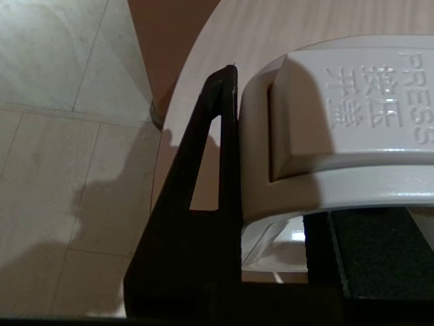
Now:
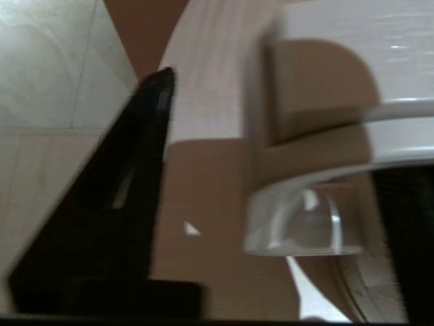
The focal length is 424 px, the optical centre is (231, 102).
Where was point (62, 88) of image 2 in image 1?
[68, 71]
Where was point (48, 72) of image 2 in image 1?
[56, 54]
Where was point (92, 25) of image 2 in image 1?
[105, 12]
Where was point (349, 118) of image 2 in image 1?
moved
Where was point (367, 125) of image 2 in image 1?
moved
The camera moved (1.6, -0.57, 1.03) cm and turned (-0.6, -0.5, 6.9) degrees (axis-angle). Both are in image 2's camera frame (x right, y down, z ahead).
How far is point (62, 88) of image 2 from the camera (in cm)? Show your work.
Same point in image 1: (68, 71)
Lens distortion: small
Corrected for the turn = (68, 71) rotated by (0.6, 0.5, -6.9) degrees = (69, 86)
Parallax in x = 69 - 62 = 7 px, too small to triangulate
Depth by eye ~ 117.6 cm
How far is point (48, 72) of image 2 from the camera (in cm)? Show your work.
Same point in image 1: (56, 54)
Lens distortion: small
Corrected for the turn = (56, 54) rotated by (0.6, 0.5, -6.9) degrees = (55, 71)
Parallax in x = 55 - 48 = 7 px, too small to triangulate
Depth by eye ~ 119.9 cm
